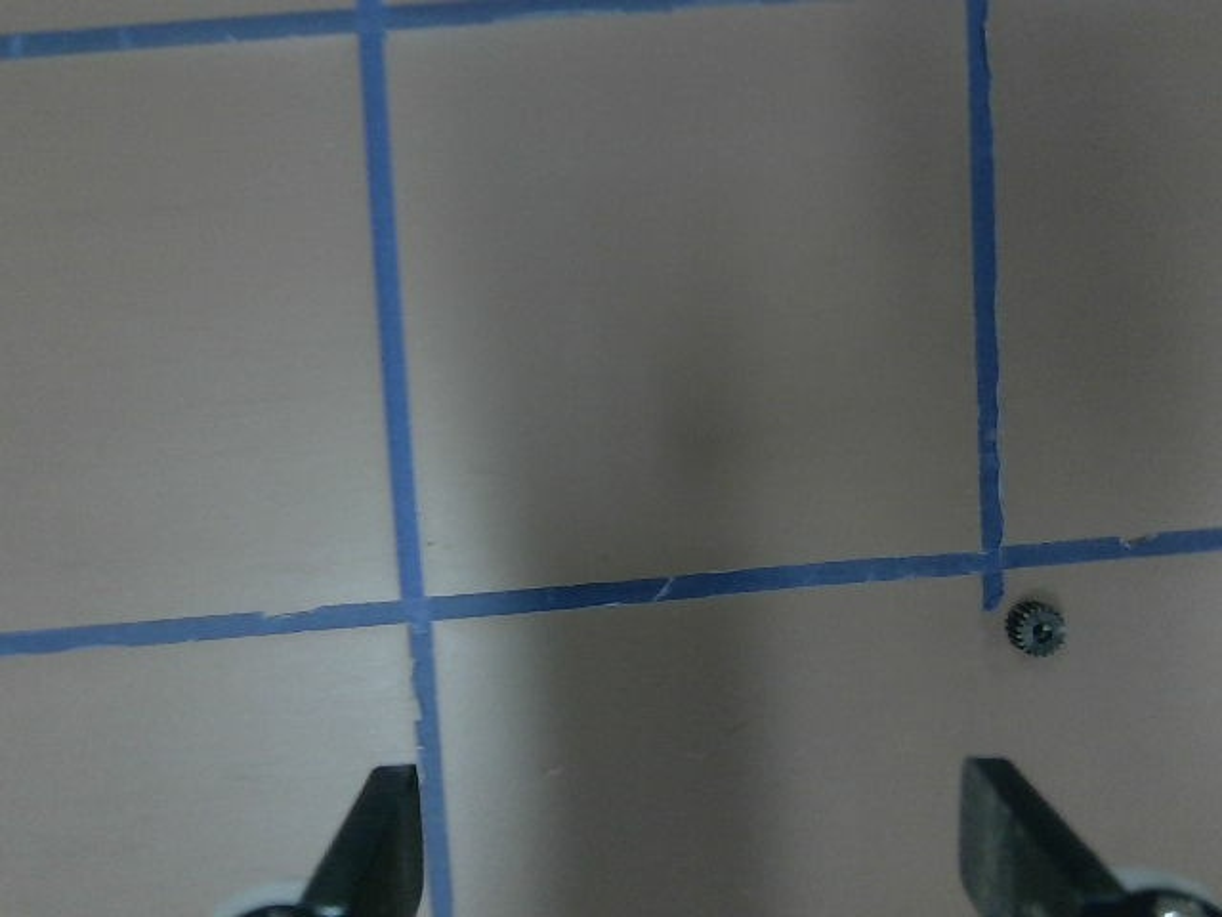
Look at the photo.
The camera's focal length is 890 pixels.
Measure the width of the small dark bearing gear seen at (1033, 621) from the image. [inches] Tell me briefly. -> Roughly 1.0in.
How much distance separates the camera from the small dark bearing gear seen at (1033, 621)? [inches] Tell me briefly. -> It's roughly 14.8in from the lens.
